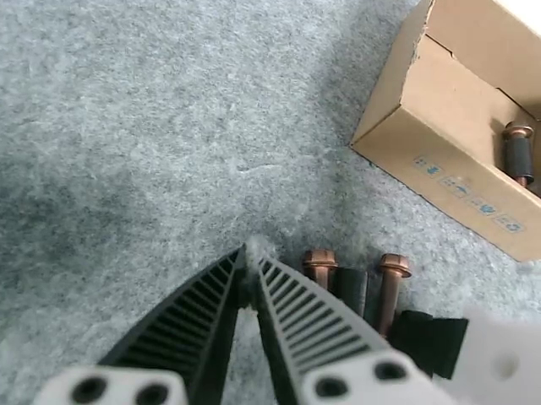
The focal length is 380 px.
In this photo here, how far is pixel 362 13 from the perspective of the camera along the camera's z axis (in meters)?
0.30

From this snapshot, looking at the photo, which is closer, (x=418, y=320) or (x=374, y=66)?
(x=418, y=320)

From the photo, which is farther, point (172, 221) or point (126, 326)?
point (172, 221)

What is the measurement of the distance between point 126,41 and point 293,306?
18.7 centimetres

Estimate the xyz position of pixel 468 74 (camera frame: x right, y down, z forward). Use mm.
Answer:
(167, -108, 322)

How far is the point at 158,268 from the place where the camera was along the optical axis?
7.08 inches

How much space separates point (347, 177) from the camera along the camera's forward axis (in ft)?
0.79

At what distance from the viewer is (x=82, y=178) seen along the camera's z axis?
18.1 cm

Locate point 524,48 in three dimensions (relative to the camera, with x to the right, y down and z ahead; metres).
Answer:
(0.195, -0.119, 0.292)

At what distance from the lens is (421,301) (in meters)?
0.23

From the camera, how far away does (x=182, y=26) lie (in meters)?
0.23

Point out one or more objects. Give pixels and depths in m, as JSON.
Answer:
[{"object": "cardboard box", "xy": [440, 159], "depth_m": 0.222}, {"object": "grey carpet", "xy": [127, 127], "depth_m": 0.198}]

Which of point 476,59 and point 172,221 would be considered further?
point 476,59

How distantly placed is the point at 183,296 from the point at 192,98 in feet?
0.48

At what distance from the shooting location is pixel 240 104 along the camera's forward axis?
0.23 meters

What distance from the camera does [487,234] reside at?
0.26 metres

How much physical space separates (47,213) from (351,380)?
0.506 feet

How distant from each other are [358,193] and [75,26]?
0.19 metres
